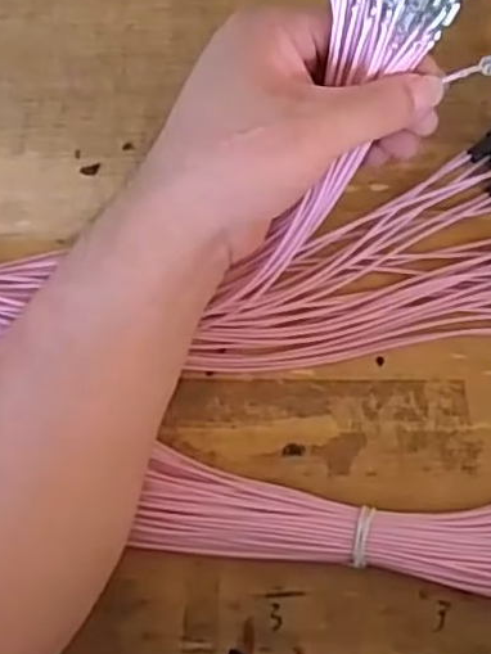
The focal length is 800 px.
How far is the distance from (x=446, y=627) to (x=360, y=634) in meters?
0.04

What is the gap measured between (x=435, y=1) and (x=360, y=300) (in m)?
0.15

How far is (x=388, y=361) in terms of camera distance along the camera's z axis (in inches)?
15.70

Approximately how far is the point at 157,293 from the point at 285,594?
0.565 ft

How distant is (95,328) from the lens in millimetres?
317

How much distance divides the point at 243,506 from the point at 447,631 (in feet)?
0.39

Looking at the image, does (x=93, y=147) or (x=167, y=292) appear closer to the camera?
(x=167, y=292)

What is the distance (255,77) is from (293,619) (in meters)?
0.26

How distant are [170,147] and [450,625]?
263 mm

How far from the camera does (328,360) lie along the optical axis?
40.0 centimetres

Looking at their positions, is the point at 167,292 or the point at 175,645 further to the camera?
the point at 175,645

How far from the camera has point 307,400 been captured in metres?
0.40

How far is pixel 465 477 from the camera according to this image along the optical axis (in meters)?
0.40

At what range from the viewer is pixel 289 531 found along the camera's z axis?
38.3cm

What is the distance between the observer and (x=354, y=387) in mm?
401

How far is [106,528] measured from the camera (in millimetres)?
359

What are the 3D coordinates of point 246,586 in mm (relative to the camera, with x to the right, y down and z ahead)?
(2, 123, 406)

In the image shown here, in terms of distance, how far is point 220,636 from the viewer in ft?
1.33

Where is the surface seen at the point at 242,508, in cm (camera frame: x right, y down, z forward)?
(0.0, 8.2, 38.4)

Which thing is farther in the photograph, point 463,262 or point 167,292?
point 463,262

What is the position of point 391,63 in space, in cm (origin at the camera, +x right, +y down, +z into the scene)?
(6.0, -10.9, 31.6)
